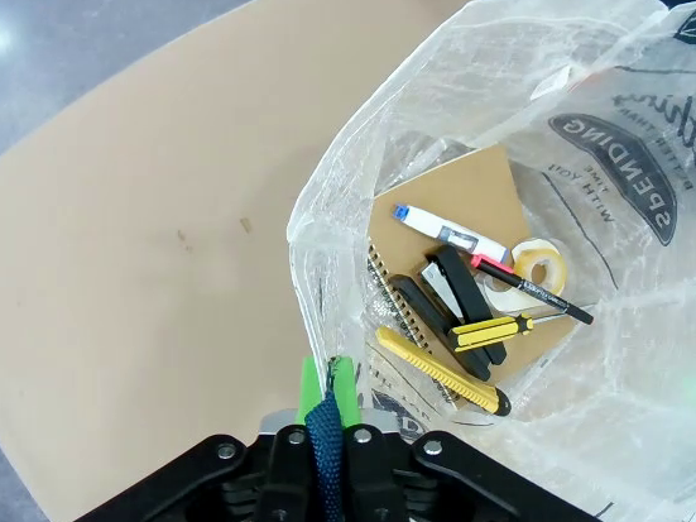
Is point column 459, row 397 nearer to the point the photo was taken from than point column 32, row 99?

yes

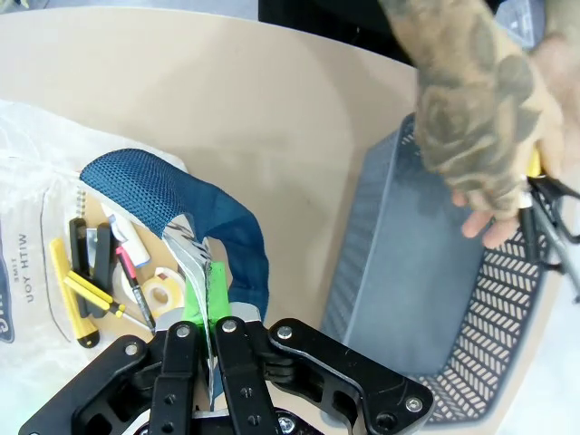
Is point column 48, row 361 nearer to the point the photo was taken from than point column 323, row 368?

no

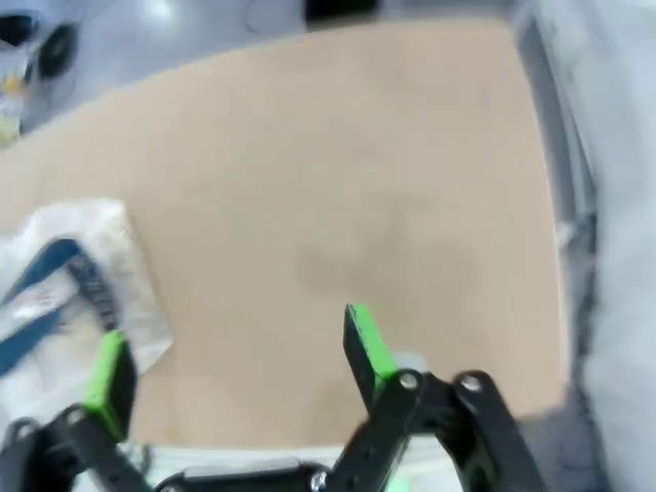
Is point column 513, row 368 nearer to the point the photo was taken from than point column 264, row 27?

yes

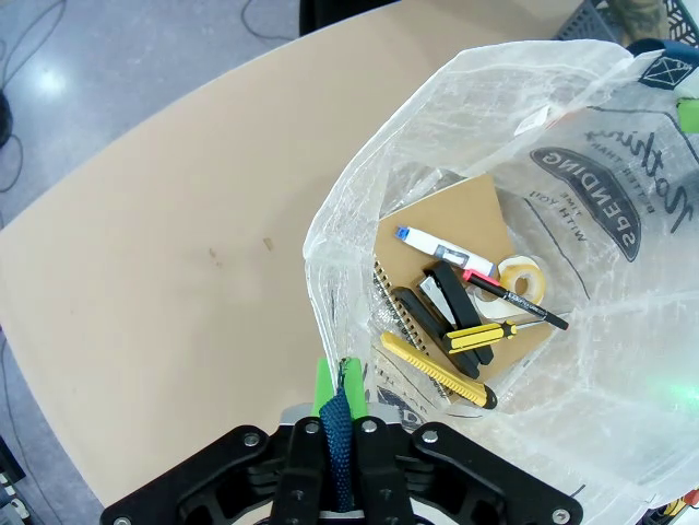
Is point column 427, row 47 nearer to the point the photo was taken from than point column 81, row 107?

yes

